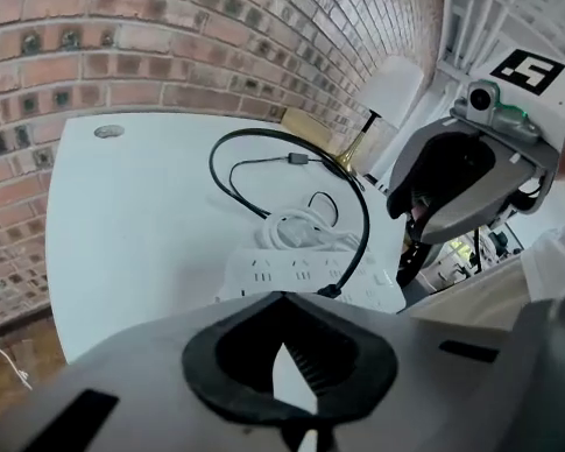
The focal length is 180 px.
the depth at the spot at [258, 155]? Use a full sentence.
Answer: In this image, the depth of the spot at [258, 155] is roughly 0.372 metres.
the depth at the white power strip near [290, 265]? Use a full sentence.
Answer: In this image, the depth of the white power strip near [290, 265] is roughly 0.177 metres.
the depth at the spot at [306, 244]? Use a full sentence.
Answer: In this image, the depth of the spot at [306, 244] is roughly 0.217 metres.
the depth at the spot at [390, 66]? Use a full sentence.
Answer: In this image, the depth of the spot at [390, 66] is roughly 0.303 metres.
